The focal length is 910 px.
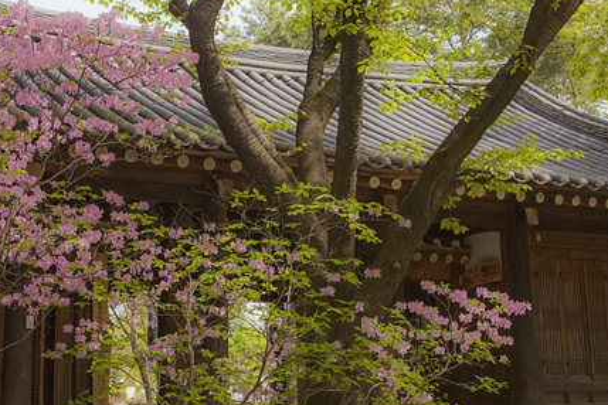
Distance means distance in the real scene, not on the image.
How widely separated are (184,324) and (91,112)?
269 centimetres

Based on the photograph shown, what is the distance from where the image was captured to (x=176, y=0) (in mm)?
7509

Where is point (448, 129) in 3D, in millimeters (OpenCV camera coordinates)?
(2079, -1055, 13247)

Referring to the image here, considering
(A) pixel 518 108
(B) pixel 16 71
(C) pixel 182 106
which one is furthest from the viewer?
(A) pixel 518 108

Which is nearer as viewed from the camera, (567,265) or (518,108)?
(567,265)

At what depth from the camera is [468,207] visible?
1196cm

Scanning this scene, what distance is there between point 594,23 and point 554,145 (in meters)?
1.88

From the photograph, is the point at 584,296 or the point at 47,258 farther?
the point at 584,296

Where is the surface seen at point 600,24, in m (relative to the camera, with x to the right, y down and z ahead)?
(4.33, -2.61, 13.50)

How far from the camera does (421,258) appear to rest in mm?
12983

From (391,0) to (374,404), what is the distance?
10.5 feet

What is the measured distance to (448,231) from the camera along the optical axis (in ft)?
42.0

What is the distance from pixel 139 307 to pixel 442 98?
122 inches

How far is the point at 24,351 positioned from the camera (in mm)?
9256

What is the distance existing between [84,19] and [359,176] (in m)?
4.47

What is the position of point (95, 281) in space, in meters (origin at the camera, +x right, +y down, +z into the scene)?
(-1.58, 0.59, 6.88)

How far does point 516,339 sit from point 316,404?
5.66 meters

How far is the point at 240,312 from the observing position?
6742mm

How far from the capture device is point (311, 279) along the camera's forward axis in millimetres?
7069

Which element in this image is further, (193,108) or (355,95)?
(193,108)

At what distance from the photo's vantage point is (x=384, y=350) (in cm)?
676

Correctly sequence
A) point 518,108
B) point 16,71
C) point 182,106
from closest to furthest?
1. point 16,71
2. point 182,106
3. point 518,108

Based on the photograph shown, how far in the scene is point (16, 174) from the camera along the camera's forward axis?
608 cm
